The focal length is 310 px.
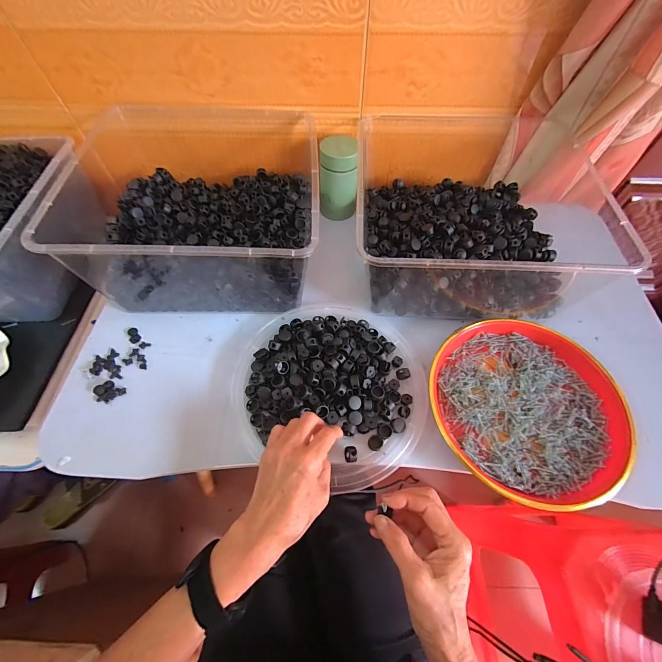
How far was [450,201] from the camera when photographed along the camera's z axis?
1.604 ft

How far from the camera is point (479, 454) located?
35.3 centimetres

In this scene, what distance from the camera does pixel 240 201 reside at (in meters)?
0.49

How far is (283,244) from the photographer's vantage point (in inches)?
17.28

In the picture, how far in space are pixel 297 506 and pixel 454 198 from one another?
0.48 m

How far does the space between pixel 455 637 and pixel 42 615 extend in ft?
3.54

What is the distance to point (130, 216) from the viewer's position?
0.44m

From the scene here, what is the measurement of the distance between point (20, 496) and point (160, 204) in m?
0.65

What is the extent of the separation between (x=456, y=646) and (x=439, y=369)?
0.26m

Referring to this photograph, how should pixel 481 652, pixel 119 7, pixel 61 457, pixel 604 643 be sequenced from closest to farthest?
pixel 61 457, pixel 119 7, pixel 604 643, pixel 481 652

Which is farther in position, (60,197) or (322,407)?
(60,197)

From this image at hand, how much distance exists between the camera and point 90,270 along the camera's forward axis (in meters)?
0.53

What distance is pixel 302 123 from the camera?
0.48 meters

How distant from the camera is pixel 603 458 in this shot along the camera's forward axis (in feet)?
1.13

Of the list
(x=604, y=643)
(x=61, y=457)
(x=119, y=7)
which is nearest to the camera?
(x=61, y=457)

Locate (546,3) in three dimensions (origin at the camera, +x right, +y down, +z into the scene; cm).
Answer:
(25.1, -38.1, 36.2)

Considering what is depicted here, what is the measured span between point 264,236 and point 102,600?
3.612ft

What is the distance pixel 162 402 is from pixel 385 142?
0.51m

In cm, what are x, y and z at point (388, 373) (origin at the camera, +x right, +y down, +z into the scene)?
(7.5, 5.6, 40.6)

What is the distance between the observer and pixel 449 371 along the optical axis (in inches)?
15.82

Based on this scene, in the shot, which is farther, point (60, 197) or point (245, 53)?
point (60, 197)

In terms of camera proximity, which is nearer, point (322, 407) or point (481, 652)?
point (322, 407)

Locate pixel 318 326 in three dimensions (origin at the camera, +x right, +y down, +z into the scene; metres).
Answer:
(-0.017, -0.005, 0.414)
